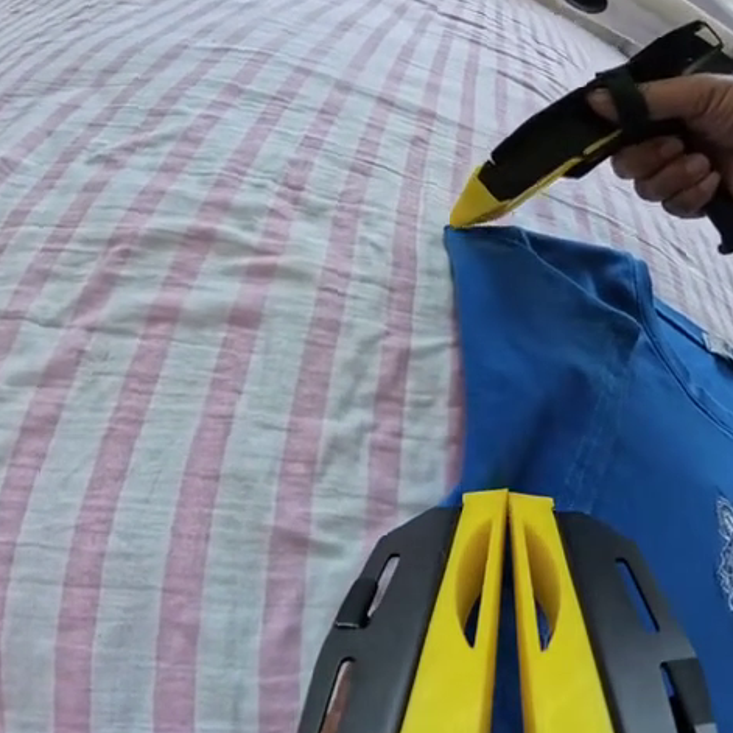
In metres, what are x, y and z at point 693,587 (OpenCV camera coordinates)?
(0.349, 0.225, 0.338)

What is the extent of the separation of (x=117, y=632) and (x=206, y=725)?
8.4cm

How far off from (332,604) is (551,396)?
27.7 centimetres

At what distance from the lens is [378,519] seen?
0.332m

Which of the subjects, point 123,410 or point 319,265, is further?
point 319,265

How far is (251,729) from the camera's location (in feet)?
0.725

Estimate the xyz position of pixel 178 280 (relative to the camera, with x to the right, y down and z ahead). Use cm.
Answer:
(-17.6, -8.5, 40.7)

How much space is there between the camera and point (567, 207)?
2.240ft

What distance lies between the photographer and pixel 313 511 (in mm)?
323

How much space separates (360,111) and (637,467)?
64.8cm

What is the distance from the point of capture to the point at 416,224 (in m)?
0.546

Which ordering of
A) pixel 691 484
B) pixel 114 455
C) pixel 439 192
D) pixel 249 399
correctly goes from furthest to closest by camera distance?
pixel 439 192
pixel 691 484
pixel 249 399
pixel 114 455

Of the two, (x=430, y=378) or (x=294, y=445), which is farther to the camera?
(x=430, y=378)

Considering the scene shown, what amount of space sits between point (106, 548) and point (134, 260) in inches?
10.21

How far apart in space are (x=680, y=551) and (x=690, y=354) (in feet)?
1.180

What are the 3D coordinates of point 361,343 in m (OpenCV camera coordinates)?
(-0.005, -0.022, 0.422)

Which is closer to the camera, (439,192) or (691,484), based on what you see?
(691,484)

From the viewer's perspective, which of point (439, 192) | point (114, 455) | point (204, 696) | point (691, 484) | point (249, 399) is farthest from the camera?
point (439, 192)

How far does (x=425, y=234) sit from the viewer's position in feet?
1.776

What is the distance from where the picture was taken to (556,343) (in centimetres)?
44.7

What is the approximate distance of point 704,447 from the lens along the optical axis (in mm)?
469

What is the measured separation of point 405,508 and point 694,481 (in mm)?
380

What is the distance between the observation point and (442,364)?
17.09 inches
